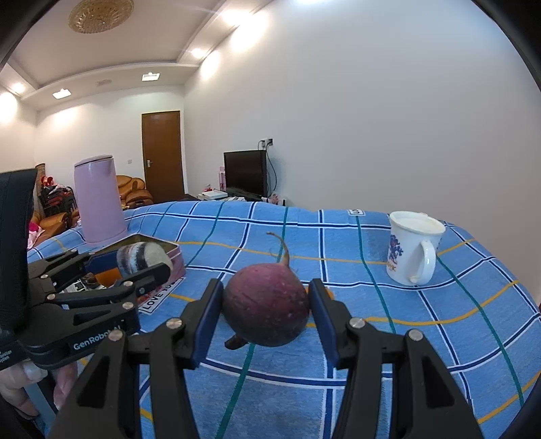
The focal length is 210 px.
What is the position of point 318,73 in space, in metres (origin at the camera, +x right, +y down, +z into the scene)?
(0.415, -1.220, 1.218)

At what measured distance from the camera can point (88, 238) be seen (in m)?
0.402

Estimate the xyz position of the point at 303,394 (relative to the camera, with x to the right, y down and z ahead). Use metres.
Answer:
(0.032, 0.137, 0.132)

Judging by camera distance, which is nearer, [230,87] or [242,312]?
[242,312]

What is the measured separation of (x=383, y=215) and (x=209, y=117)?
321.1 centimetres

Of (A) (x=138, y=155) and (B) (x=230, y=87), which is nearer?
(B) (x=230, y=87)

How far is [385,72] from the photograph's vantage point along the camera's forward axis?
32.74 inches

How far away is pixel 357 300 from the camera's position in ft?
0.775

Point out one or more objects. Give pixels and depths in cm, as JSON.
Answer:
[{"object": "round purple radish", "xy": [266, 304], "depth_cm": 9.5}]

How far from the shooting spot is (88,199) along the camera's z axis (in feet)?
1.225

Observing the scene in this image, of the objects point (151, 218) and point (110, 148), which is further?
point (110, 148)

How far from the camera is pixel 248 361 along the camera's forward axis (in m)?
0.168

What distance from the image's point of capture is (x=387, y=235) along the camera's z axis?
356mm

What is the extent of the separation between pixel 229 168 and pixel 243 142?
34.6cm

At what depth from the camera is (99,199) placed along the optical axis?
39.2 cm

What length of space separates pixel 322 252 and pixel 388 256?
0.124 metres

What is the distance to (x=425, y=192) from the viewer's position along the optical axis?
0.906 metres

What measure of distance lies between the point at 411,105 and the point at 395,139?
252 millimetres
